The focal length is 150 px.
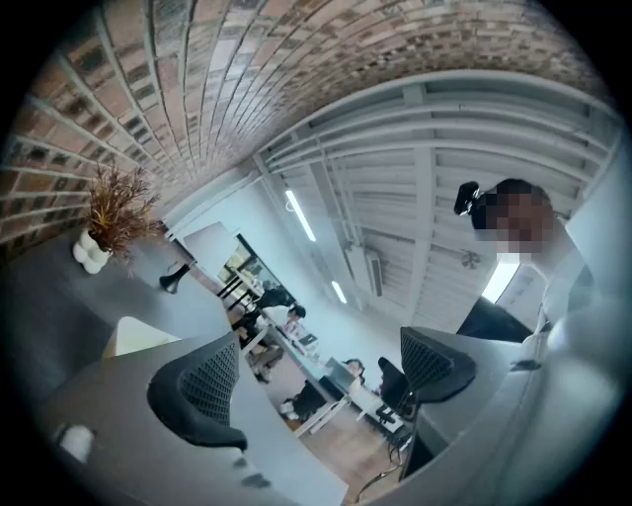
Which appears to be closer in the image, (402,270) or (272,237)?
(402,270)

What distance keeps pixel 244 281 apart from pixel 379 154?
308.7 centimetres

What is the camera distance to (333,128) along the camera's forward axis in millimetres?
1273

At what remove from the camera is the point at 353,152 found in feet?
4.551

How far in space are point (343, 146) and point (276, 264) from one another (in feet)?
11.861

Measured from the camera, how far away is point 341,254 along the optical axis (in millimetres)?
3240

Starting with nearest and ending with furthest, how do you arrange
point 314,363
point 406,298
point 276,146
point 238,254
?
point 314,363 < point 276,146 < point 406,298 < point 238,254

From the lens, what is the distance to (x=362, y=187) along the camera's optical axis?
6.860 feet

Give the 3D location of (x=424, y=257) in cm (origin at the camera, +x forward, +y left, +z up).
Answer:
(189.1, -150.7, -5.0)

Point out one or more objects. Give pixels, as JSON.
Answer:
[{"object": "box", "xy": [138, 335]}]

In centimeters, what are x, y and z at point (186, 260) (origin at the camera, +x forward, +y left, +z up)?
(253.0, 281.6, -13.7)

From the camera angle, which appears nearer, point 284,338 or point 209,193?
point 284,338

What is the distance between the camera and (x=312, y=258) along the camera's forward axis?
13.957 ft

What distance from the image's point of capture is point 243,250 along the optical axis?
12.248ft

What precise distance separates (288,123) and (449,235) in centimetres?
228.8

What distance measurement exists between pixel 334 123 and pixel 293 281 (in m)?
4.492

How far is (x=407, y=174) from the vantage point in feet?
4.909

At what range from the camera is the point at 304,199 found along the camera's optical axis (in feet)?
10.888
